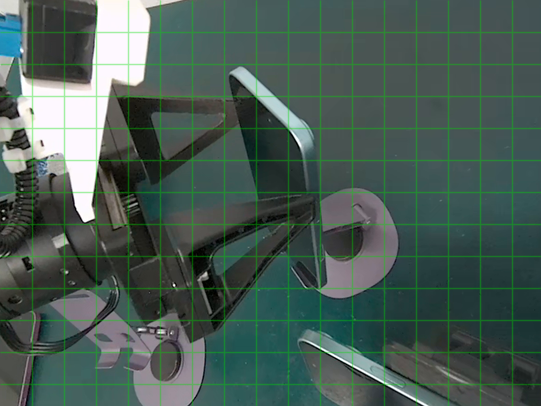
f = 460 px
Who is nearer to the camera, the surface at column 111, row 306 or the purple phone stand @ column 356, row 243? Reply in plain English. The surface at column 111, row 306 is in front.
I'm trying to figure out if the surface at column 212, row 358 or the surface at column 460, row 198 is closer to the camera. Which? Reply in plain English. I'd say the surface at column 460, row 198.
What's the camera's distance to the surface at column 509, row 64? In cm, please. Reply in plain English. Its depth is about 36.4 cm.
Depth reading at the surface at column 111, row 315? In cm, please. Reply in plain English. Its depth is about 34.4 cm.
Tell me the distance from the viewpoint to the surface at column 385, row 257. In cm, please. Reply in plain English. The surface at column 385, row 257 sits about 35.8 cm away.
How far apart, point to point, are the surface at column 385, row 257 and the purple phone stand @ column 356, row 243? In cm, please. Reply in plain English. I'd say 2.5 cm.
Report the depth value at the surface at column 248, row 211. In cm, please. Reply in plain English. 21.2 cm.
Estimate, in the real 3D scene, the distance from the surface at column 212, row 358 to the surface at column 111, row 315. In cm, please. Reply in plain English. Close to 10.4 cm.
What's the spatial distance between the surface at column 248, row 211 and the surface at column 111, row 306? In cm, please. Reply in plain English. Just about 15.5 cm.
